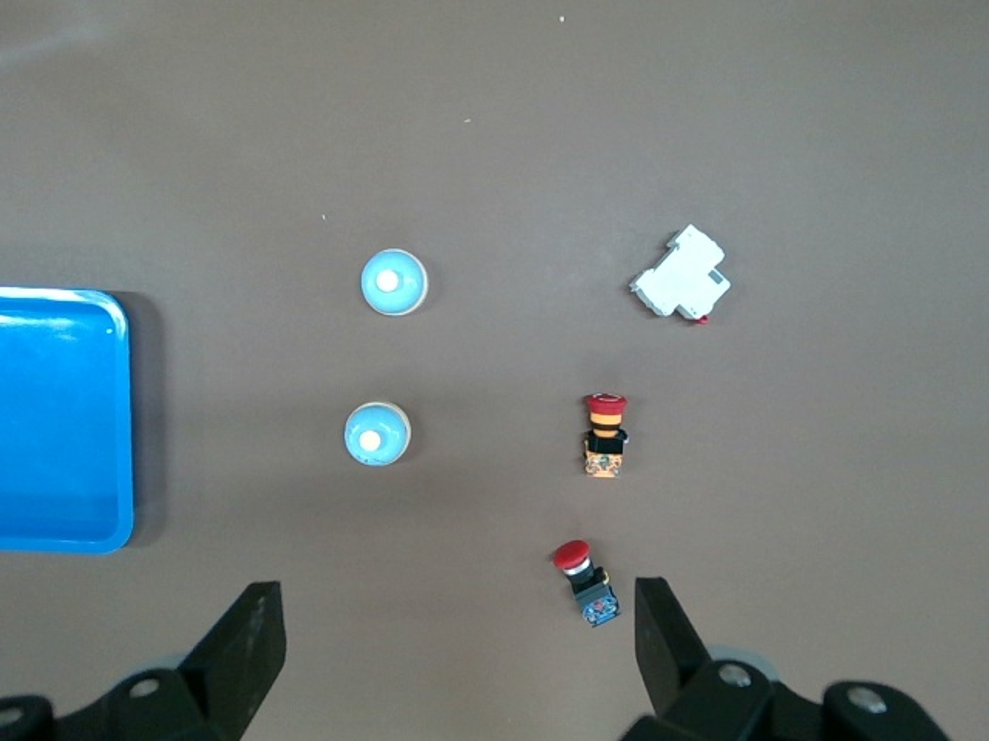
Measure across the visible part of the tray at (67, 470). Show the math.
Actual size ≈ 26.1 cm
Edges: (67, 290), (67, 551)
Apparent size = 551 − 290 = 261 px
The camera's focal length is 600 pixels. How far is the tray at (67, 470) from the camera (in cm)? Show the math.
Depth = focal length × actual size / apparent size = 600 × 26.1 / 261 = 60.0 cm
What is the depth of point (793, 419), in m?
0.583
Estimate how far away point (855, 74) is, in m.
0.550
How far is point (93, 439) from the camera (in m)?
0.608
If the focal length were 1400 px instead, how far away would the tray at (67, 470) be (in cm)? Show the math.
Depth = focal length × actual size / apparent size = 1400 × 26.1 / 261 = 140.0 cm
